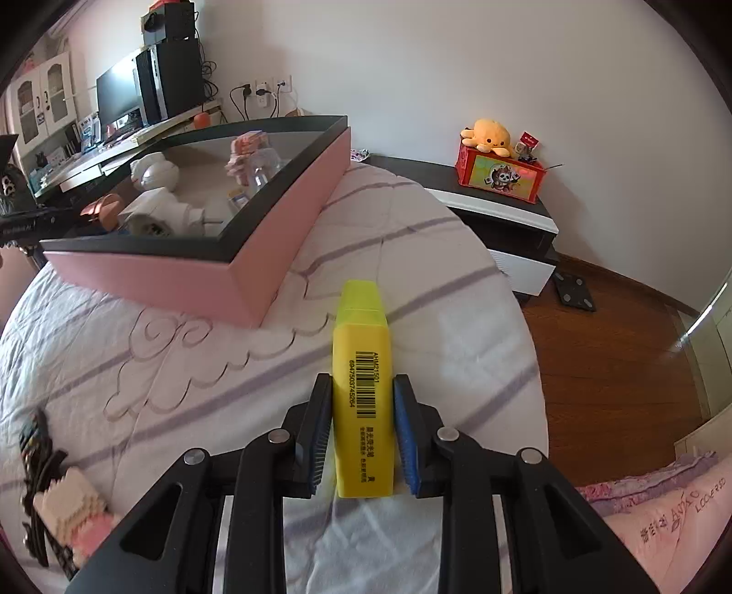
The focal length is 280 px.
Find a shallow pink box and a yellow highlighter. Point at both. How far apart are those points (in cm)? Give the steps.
Shallow pink box: at (227, 275), depth ≈ 11.6 cm
Yellow highlighter: at (362, 347), depth ≈ 11.0 cm
Offset across the image ≈ 6.8 cm
Depth offset = 11.6 - 11.0 = 0.6 cm
Total distance = √(offset across the image² + depth offset²) = √(6.8² + 0.6²) = 6.8 cm
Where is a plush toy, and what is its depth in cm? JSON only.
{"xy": [489, 137], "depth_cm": 78.1}
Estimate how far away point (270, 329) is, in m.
0.145
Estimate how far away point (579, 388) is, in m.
0.850
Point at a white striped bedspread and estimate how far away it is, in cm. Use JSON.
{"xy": [133, 384], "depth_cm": 11.9}
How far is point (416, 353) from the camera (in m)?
0.136
